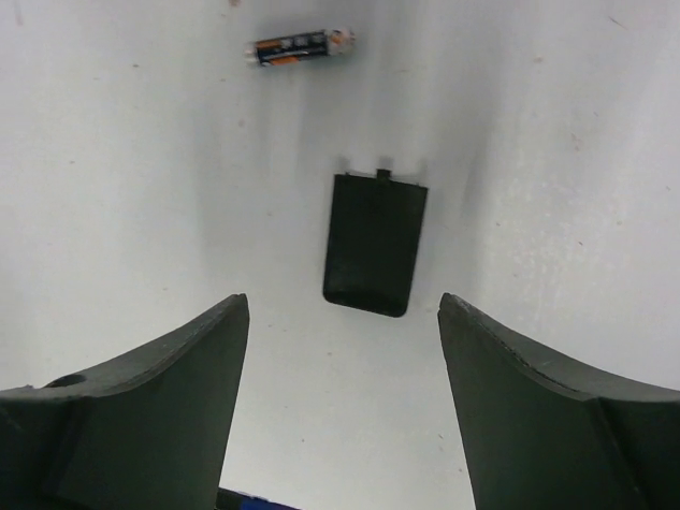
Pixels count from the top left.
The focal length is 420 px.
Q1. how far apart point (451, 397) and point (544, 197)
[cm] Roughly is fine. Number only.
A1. 10

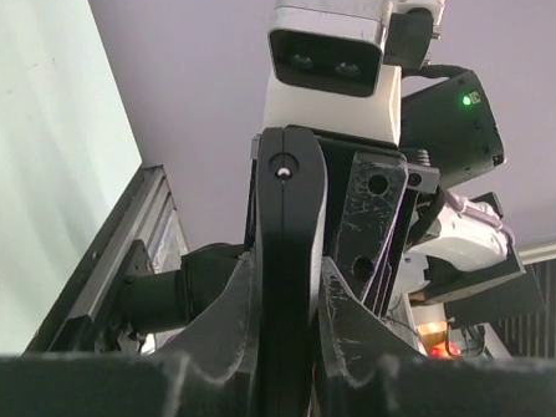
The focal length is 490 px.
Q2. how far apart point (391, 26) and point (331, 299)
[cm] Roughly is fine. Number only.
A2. 11

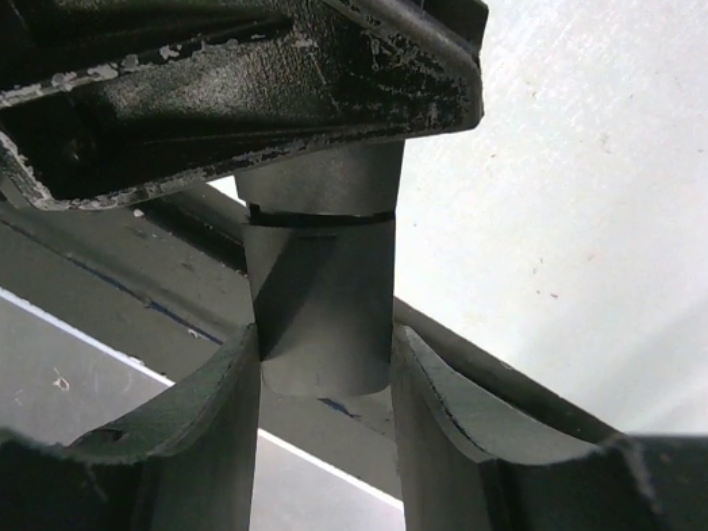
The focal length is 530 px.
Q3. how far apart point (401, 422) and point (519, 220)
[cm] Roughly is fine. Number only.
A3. 19

